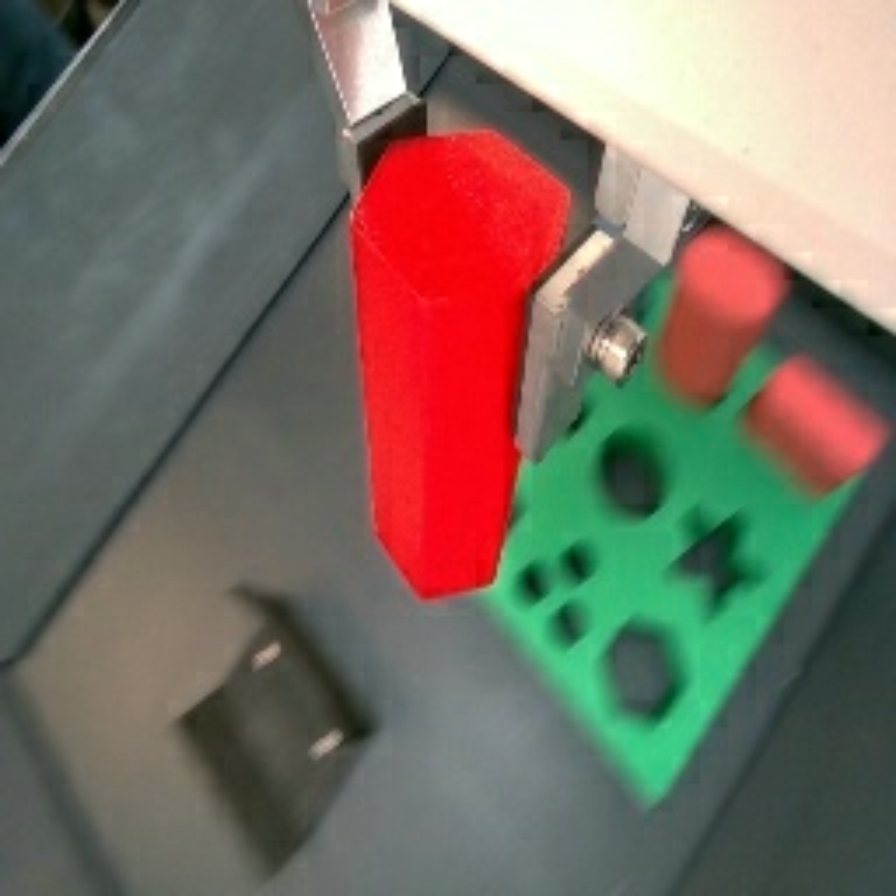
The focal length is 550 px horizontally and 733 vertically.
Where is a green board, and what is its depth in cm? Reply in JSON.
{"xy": [666, 596], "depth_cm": 36.5}
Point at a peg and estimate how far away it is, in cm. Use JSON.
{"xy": [449, 369], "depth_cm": 13.1}
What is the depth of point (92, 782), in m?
0.471
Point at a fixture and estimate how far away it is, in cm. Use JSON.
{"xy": [274, 719], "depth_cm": 44.3}
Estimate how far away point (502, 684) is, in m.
0.421
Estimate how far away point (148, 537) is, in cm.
51.2
